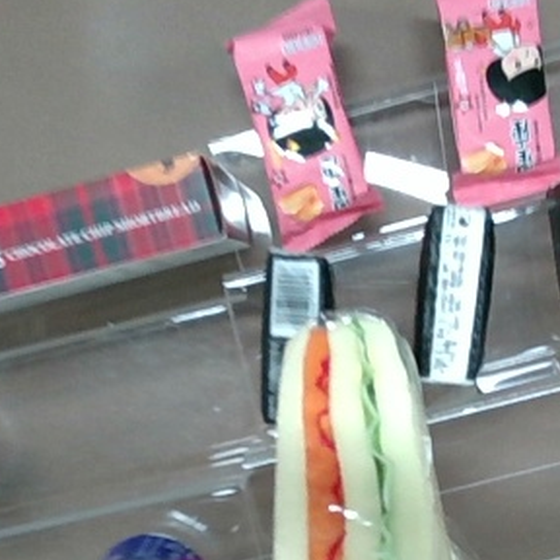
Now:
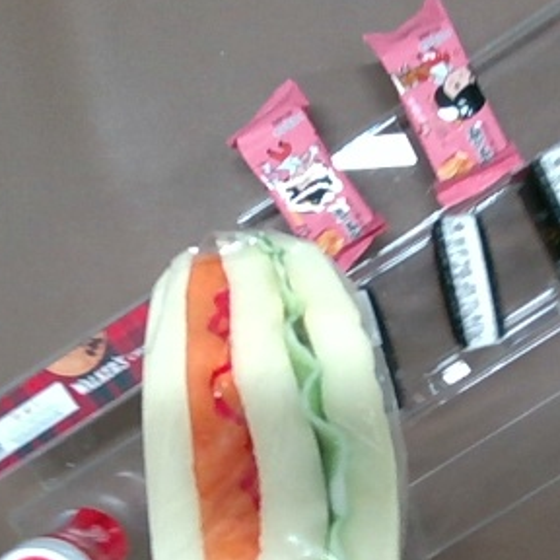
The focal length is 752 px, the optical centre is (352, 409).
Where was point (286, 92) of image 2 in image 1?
[313, 7]
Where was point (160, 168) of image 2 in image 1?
[143, 57]
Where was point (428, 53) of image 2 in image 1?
[496, 15]
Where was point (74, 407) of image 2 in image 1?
out of view
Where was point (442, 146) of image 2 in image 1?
[478, 132]
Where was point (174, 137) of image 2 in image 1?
[171, 26]
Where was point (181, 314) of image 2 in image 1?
moved
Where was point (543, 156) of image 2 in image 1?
out of view
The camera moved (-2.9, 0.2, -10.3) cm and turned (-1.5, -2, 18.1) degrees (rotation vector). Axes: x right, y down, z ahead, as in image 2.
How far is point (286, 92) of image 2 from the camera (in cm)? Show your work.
In image 1: (313, 7)
Lens distortion: small
With the camera's turn undone = (313, 7) rotated by (1.5, 2, -18.1) degrees = (211, 12)
Shift in y = 12 - 92 = -80 px
Pixels from centre = 12 - 409 = -397 px
Depth = (focal length * move down - pixels from centre * move ahead) / shift = (752 * 0.2 - (-397) * (-10.3)) / (-80) = (150.4 - 4089.1) / (-80) = -3938.7 / (-80) = 49.2 cm
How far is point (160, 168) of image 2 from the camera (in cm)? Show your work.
In image 1: (143, 57)
Lens distortion: small
With the camera's turn undone = (143, 57) rotated by (1.5, 2, -18.1) degrees = (67, 116)
Shift in x = 67 - 160 = -93 px
Pixels from centre = 67 - 352 = -285 px
Depth = (focal length * move right - pixels from centre * move ahead) / shift = (752 * (-2.9) - (-285) * (-10.3)) / (-93) = (-2180.8 - 2935.5) / (-93) = -5116.3 / (-93) = 55.0 cm
